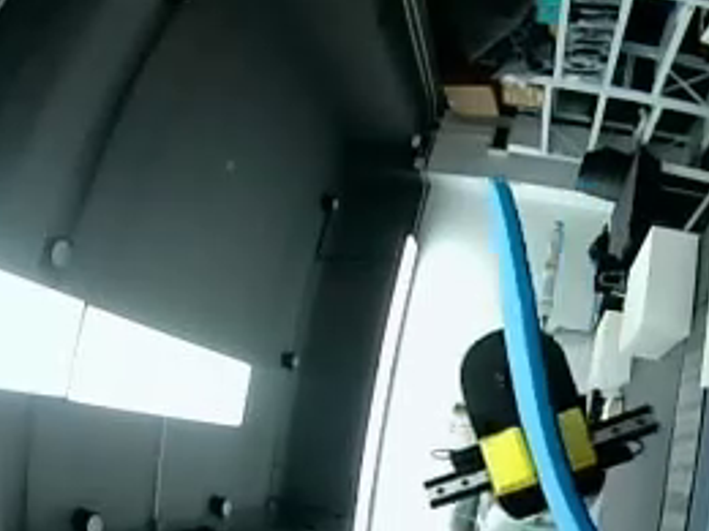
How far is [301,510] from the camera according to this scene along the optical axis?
193.55 inches

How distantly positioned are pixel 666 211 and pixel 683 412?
10.095ft

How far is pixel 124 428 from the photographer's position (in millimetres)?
3063

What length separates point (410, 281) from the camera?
17.256 feet

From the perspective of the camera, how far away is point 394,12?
13.765 feet

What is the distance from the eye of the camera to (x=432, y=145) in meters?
5.536

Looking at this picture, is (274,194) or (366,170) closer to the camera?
(274,194)

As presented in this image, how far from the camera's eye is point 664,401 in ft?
4.838

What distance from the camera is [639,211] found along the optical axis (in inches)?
131.36

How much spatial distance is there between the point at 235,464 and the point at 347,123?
3.091 m

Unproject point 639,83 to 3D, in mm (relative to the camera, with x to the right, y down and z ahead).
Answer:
(2033, -1516, 3920)

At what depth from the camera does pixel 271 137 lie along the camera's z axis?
429.3cm

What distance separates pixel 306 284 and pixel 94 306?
143.59 inches

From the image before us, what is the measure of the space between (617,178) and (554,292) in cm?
107.1

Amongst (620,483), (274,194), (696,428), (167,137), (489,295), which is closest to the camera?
(696,428)

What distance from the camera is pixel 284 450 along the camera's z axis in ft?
16.762

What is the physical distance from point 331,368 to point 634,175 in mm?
3084

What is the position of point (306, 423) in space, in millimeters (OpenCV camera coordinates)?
(-473, 1386, 5118)

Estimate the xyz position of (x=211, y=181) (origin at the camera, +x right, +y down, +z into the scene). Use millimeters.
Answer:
(-980, -579, 3739)

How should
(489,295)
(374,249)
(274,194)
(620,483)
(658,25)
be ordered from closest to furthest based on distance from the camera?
(620,483), (658,25), (274,194), (489,295), (374,249)

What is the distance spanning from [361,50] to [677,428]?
3.792 metres

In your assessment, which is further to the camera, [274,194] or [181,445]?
[274,194]

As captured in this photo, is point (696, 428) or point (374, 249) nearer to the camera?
point (696, 428)
